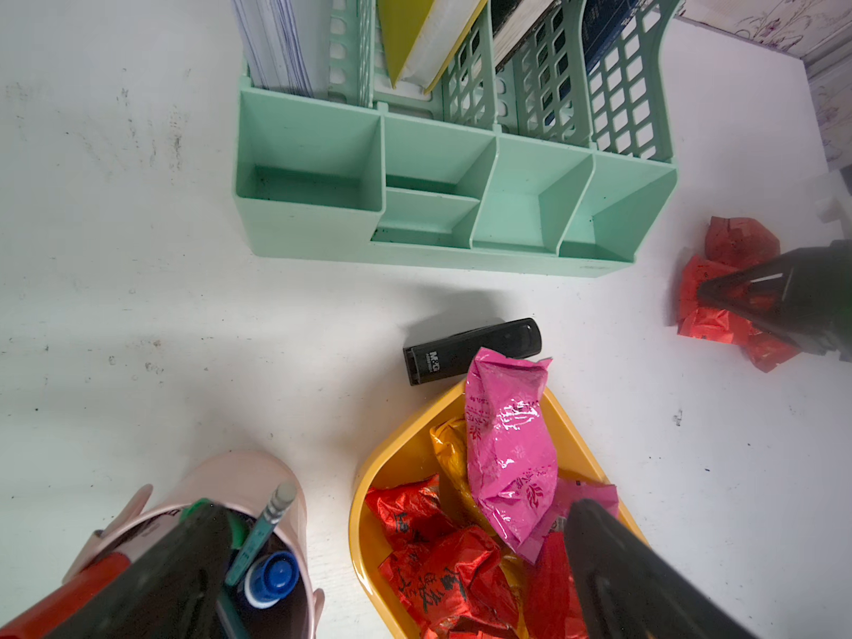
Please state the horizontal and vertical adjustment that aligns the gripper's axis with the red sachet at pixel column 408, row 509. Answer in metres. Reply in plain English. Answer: It's 0.005 meters to the right and 0.125 meters down.
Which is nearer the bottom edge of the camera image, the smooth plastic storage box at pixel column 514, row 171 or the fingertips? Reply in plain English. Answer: The fingertips are closer to the bottom edge than the smooth plastic storage box at pixel column 514, row 171.
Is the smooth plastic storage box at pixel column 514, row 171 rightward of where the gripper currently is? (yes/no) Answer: yes
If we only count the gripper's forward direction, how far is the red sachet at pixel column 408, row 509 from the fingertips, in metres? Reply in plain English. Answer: The red sachet at pixel column 408, row 509 is 0.094 meters ahead.
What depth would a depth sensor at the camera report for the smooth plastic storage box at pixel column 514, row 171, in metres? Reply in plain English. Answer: Roughly 0.284 meters from the viewpoint.
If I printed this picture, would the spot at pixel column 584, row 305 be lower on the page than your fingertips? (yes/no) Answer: No.
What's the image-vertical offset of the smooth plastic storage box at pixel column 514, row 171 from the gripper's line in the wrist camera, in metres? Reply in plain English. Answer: Around 0.055 meters up, I think.
